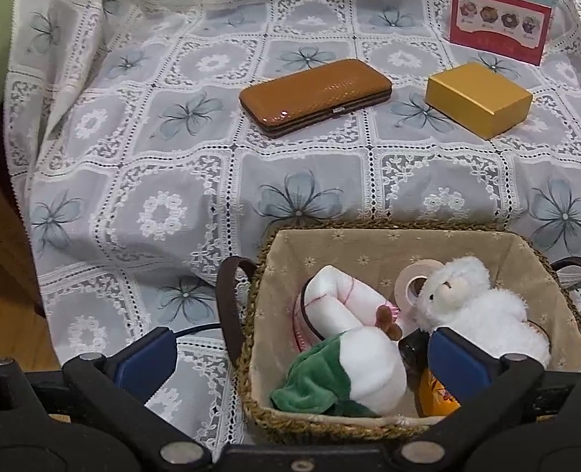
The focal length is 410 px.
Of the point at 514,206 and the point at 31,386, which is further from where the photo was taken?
the point at 514,206

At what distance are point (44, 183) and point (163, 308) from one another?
194 millimetres

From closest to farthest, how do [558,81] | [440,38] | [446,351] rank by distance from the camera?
[446,351], [558,81], [440,38]

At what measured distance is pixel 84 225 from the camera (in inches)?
13.46

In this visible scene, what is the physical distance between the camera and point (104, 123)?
412 millimetres

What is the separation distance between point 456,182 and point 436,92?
118 mm

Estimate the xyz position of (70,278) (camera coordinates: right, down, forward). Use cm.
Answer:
(-21.9, 4.1, 36.2)

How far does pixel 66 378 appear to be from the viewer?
0.085m

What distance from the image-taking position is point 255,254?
351 millimetres

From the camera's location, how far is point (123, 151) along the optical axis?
0.391 m

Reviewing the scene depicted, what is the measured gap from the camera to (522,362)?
8.9cm

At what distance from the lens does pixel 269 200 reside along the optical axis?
1.101 ft

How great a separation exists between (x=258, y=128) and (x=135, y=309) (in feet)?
0.711

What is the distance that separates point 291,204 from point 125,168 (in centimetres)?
17.6

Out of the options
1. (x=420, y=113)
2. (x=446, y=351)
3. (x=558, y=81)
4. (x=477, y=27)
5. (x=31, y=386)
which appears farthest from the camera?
(x=477, y=27)

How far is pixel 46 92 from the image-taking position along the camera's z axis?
419 mm

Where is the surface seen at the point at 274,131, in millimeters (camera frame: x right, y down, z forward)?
(-16, -98, 377)

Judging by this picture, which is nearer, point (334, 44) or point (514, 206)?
point (514, 206)

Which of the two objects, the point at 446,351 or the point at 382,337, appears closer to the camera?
the point at 446,351

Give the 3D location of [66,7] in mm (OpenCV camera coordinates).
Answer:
(-302, -304, 424)

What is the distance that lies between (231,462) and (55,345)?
15.85 inches

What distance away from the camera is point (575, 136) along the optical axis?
1.153ft

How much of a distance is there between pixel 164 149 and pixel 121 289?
14.5 cm
